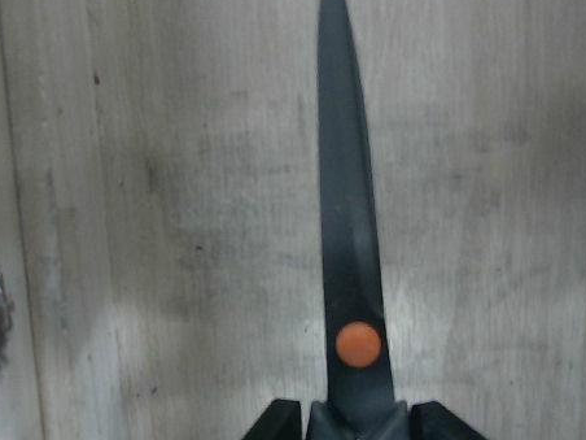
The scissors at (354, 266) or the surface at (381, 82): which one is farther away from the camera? surface at (381, 82)
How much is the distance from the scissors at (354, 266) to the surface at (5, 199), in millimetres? 88
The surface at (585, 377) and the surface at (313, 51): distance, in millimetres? 143
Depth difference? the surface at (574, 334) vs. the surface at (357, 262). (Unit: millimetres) 64
